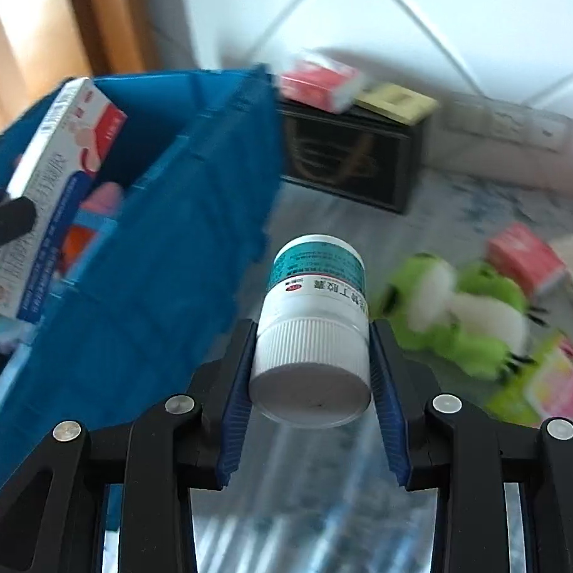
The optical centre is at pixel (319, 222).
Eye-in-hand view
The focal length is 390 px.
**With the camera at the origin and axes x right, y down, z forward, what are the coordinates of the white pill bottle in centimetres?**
(0.1, 2.2, 10.2)

